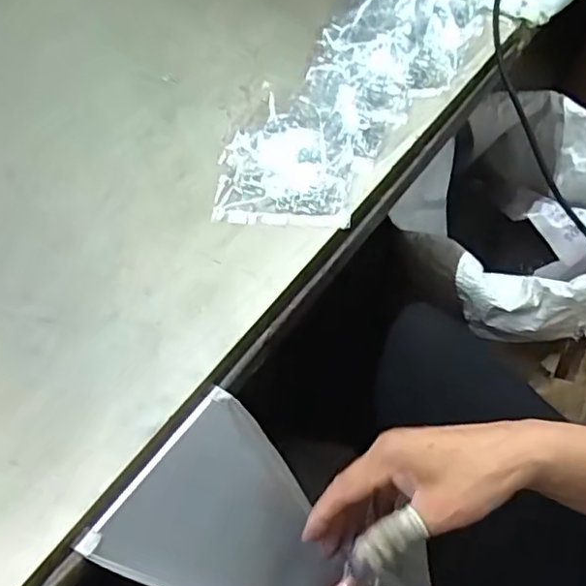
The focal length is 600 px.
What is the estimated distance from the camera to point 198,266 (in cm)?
42.9

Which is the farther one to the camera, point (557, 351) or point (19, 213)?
point (557, 351)

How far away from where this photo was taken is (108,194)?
47.6cm

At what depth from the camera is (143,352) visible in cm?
39.2

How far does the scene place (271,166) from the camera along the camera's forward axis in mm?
473

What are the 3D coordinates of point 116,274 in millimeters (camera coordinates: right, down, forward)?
(-116, -11, 428)

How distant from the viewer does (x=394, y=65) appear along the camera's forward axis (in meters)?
0.531

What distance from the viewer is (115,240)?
1.463 ft

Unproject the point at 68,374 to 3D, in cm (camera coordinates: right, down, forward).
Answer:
(-13.6, 5.1, 38.6)

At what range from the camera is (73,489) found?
33.9cm

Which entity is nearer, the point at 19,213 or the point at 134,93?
the point at 19,213

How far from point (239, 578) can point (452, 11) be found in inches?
20.24

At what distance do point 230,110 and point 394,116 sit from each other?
136 millimetres

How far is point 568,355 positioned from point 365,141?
1.120 ft

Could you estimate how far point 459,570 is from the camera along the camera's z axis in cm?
43.4

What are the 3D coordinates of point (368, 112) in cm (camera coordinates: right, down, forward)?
(6.3, -14.5, 50.5)

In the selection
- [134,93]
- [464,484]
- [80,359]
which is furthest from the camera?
[134,93]

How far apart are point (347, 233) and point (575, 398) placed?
0.578m

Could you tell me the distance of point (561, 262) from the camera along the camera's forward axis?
59.9cm

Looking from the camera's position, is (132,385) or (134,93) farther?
(134,93)

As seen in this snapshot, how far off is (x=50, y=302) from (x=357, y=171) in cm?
23.6

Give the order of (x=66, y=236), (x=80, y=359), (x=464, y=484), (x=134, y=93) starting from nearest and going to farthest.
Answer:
1. (x=464, y=484)
2. (x=80, y=359)
3. (x=66, y=236)
4. (x=134, y=93)

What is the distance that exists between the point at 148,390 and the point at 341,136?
24.5cm
